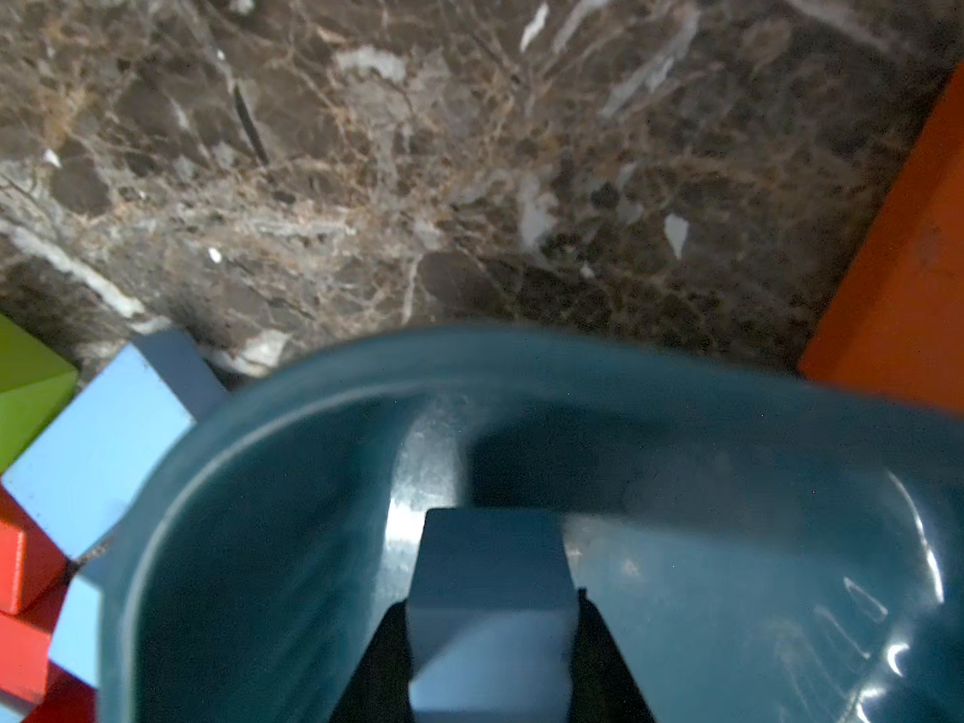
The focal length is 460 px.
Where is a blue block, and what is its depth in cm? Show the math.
Position in the image: (88, 463)
Opposite edges: (38, 522), (197, 351)
Size in pixels = sqrt((197 - 38)^2 + (522 - 351)^2) = 233 px
Physical size: about 6.4 cm
Distance from the camera = focal length * physical size / size in pixels = 460 * 6.4 / 233 = 12.6 cm
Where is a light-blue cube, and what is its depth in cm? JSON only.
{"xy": [74, 648], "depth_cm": 11.3}
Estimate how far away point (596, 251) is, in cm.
10.3
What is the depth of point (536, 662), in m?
0.078
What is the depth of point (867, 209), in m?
0.094
